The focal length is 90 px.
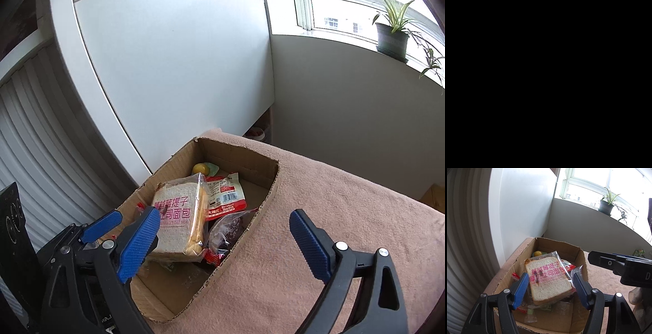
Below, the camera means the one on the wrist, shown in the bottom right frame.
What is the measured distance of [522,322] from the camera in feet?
0.40

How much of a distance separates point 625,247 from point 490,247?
113.7 centimetres

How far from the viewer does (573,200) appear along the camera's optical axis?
1240 millimetres

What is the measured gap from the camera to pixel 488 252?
0.654 feet

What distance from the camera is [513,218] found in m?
0.24

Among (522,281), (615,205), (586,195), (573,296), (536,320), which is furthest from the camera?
(586,195)

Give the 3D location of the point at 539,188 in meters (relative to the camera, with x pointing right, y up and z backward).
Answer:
(-0.049, 0.308, -0.340)

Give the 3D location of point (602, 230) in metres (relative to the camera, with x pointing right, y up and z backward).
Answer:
(0.511, 0.197, -0.692)

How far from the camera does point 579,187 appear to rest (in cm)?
108.5

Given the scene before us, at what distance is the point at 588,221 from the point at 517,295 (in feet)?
2.59

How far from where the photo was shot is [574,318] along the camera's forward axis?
135mm

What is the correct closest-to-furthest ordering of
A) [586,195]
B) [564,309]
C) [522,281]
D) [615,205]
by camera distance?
[522,281] < [564,309] < [615,205] < [586,195]

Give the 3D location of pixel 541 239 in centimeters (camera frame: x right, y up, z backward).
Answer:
(-2.6, 3.8, -29.2)

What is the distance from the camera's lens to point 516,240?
0.31m

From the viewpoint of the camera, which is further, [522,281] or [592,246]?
[592,246]

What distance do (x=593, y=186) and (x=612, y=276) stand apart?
1.44 meters

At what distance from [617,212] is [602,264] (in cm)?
172.9

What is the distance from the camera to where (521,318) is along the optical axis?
0.423ft

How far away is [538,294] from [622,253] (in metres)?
1.07

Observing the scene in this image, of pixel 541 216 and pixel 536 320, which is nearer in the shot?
pixel 536 320

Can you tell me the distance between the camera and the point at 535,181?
10.66 inches

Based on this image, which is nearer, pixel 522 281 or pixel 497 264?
pixel 522 281

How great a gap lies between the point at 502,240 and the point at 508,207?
0.314ft
